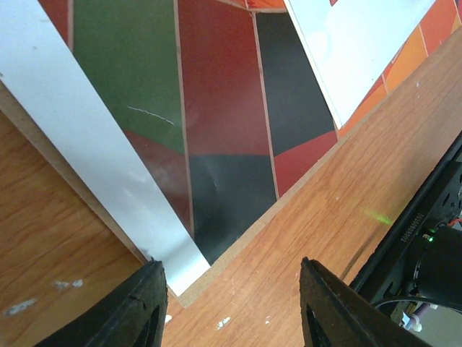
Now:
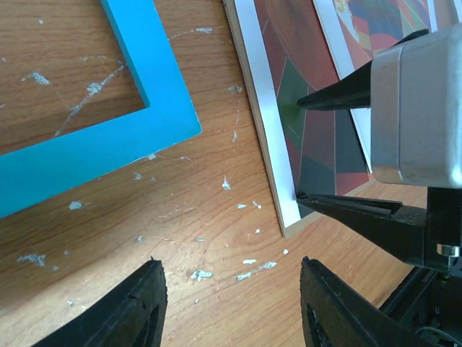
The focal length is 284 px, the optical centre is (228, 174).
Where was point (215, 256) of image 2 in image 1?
out of view
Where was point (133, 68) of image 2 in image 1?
out of view
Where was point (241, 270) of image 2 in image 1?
out of view
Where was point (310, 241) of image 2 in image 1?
[219, 278]
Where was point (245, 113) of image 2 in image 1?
out of view
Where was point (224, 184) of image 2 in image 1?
out of view
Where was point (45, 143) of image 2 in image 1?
out of view
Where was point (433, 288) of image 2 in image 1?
[415, 247]
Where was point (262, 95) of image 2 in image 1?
out of view
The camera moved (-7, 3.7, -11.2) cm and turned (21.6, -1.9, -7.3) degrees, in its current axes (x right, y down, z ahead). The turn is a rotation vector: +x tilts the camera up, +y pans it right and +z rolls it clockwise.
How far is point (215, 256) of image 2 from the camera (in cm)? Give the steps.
In image 1: out of view, so can't triangulate
Depth ≈ 16.4 cm
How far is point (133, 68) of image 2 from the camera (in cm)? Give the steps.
In image 1: out of view, so can't triangulate
Depth ≈ 12.4 cm
